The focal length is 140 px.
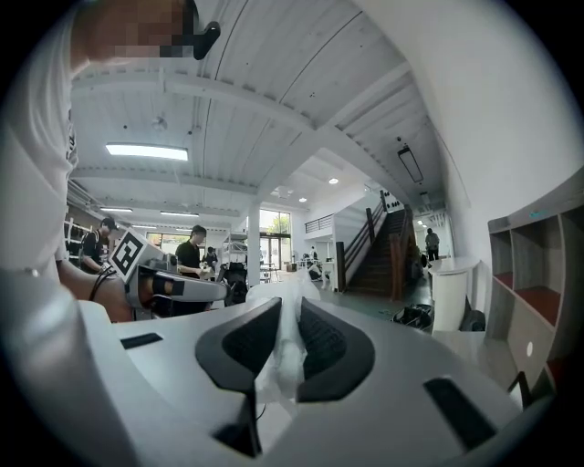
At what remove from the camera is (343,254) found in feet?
11.150

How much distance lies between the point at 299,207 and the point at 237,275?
156.12 inches

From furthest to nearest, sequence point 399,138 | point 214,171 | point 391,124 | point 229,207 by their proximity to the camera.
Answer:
point 229,207 > point 214,171 > point 399,138 > point 391,124

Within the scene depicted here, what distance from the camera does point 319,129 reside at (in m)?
1.427

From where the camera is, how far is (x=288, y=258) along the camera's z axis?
19.226ft

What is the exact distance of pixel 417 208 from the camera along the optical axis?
13.750ft

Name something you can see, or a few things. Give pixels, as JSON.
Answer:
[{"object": "crinkled wrap", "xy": [286, 358]}]

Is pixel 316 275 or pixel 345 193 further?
pixel 345 193

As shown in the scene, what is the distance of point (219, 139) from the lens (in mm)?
1669

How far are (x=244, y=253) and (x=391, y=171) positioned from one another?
13.364 feet

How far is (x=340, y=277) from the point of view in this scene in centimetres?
327.3

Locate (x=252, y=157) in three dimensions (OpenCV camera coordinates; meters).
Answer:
(-0.685, -1.285, 2.178)

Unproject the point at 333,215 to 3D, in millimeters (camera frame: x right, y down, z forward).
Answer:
(1150, -428, 3687)

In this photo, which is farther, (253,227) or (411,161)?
(253,227)

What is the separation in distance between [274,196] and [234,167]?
3.436m

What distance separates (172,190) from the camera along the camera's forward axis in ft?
9.126

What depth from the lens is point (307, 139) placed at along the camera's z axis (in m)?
1.642

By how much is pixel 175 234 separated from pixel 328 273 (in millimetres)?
6234
